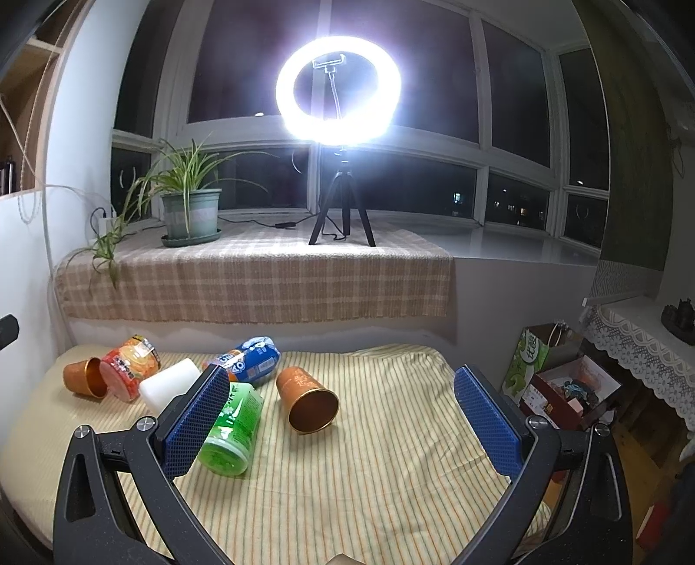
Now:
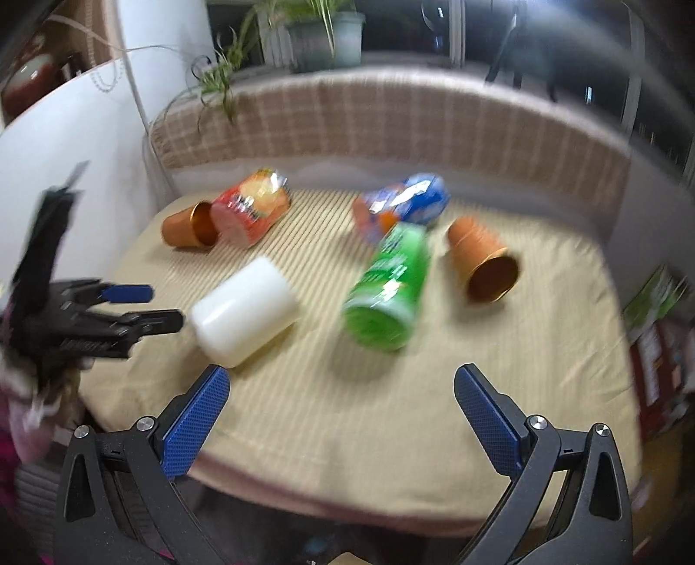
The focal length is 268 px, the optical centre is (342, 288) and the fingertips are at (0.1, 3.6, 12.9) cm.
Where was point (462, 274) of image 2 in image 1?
[287, 413]
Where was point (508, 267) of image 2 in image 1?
[327, 402]
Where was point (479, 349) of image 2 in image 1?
[312, 466]
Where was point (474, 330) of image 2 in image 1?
[307, 453]
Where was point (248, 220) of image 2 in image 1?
[127, 378]
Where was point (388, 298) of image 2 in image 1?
[226, 437]
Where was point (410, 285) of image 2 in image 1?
[241, 426]
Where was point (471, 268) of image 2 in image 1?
[289, 409]
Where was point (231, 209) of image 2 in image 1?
[114, 368]
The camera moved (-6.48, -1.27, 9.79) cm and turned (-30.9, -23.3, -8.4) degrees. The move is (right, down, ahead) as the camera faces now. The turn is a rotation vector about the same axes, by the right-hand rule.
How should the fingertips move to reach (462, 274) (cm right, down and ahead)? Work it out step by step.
Same point in image 1: (287, 413)
Lens distortion: too large to triangulate
Depth: about 25.7 cm
Right of the camera: about 12.4 cm
Down from the camera: about -1.5 cm
From the fingertips = (right, down, depth) - fingertips = (12.4, -1.5, 25.7) - (0.1, 3.6, 12.9) = (12.3, -5.1, 12.8) cm
If I closed now, would that point be between the fingertips? no
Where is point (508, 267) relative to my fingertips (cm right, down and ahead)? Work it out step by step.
Same point in image 1: (327, 402)
Lens distortion: too large to triangulate
Depth: about 25.2 cm
Right of the camera: about 18.3 cm
Down from the camera: about -2.3 cm
From the fingertips = (right, down, depth) - fingertips = (18.3, -2.3, 25.2) - (0.1, 3.6, 12.9) = (18.2, -5.9, 12.3) cm
If I closed now, would that point be between the fingertips? no
